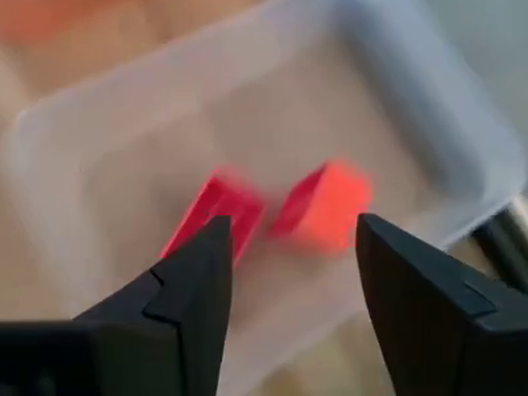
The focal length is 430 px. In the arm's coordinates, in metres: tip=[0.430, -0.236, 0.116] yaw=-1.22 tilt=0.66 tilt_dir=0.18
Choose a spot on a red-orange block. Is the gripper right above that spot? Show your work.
Red-orange block: at (326, 201)
Spot straight below the gripper: (250, 259)
Offset right in the image ~ 0.023 m
Offset up in the image ~ 0.018 m
Image right, in the arm's axes = (cos(yaw), sin(yaw)) = (cos(-1.22), sin(-1.22)) = (0.344, -0.939)
Image up, in the arm's axes = (-sin(yaw), cos(yaw)) = (0.939, 0.344)
Move = offset right * image right + offset up * image up = 0.023 * (0.344, -0.939) + 0.018 * (0.939, 0.344) = (0.025, -0.015) m
Target = tip + move = (0.430, -0.236) + (0.025, -0.015) = (0.455, -0.251) m
Distance to move = sqrt(0.025**2 + (-0.015)**2) = 0.029 m
Lined up (within 0.02 m)? 0.029 >= 0.02, so no
